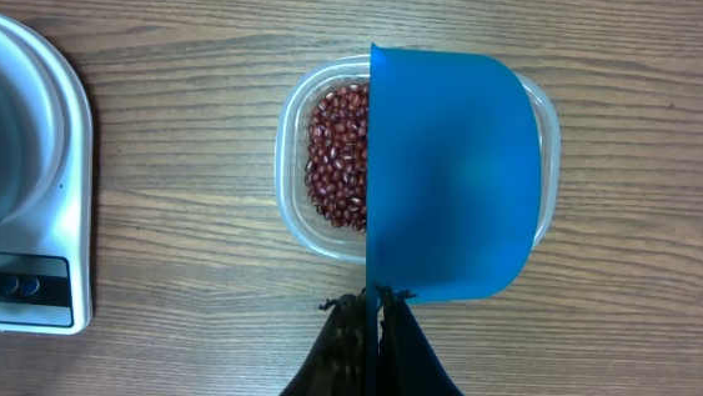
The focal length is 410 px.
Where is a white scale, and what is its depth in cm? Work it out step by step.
Location: (61, 198)
Edges: (39, 35), (39, 332)
Apparent size = 332 - 35 = 297 px
Real size ≈ 21.0 cm
Distance = focal length · real size / apparent size = 410 · 21.0 / 297 = 29.0 cm
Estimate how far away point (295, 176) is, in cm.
23.4
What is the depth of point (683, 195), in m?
0.309
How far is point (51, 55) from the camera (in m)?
0.268
